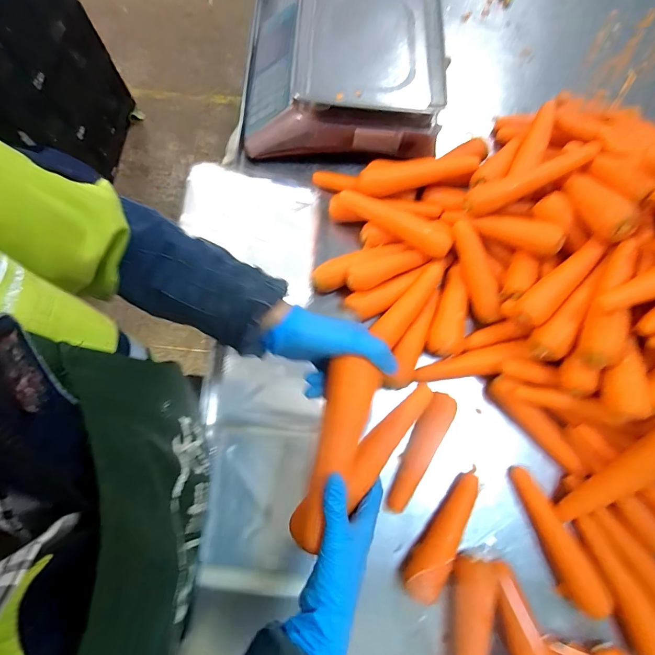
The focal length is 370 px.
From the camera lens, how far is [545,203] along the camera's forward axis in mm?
534

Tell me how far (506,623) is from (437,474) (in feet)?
0.575

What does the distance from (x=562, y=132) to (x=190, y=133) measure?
5.493ft

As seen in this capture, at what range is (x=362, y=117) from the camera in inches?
23.09

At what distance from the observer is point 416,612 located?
18.92 inches

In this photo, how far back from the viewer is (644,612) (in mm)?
453

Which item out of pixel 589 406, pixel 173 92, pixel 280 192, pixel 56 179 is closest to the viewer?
pixel 56 179

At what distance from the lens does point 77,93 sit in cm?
150.0

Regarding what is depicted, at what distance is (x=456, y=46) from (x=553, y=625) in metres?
1.023

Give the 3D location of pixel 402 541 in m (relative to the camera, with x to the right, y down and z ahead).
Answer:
(0.102, 0.290, 0.505)

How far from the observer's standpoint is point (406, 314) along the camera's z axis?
0.562 meters

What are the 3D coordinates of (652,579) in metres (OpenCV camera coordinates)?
(0.410, 0.318, 0.471)

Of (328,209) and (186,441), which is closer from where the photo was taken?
(186,441)

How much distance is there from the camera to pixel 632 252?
1.592 ft

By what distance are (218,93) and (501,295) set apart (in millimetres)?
1869

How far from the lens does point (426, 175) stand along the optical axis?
22.50 inches

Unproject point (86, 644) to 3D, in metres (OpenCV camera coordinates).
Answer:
(-0.117, 0.154, 0.181)

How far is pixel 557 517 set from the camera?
49.6cm

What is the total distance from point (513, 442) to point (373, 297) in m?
0.293

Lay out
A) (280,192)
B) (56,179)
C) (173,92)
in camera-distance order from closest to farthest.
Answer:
(56,179)
(280,192)
(173,92)

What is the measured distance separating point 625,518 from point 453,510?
0.228 m

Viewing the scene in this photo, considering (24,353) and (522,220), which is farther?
(522,220)

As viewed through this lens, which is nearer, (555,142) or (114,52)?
(555,142)
